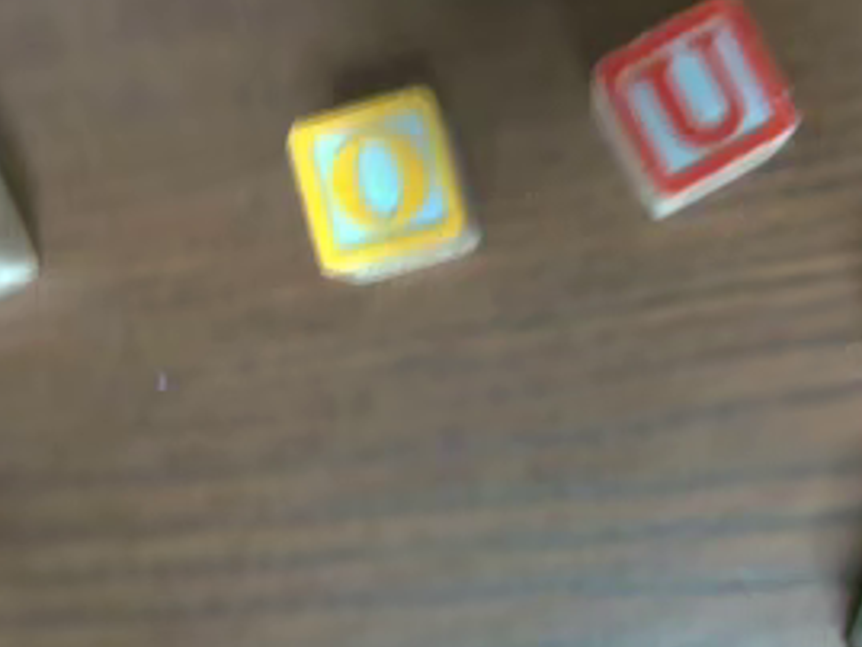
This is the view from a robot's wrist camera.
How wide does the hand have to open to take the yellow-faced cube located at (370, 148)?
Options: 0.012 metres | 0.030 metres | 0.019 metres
0.030 metres
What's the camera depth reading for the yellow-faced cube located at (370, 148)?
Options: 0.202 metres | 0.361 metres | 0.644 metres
0.202 metres
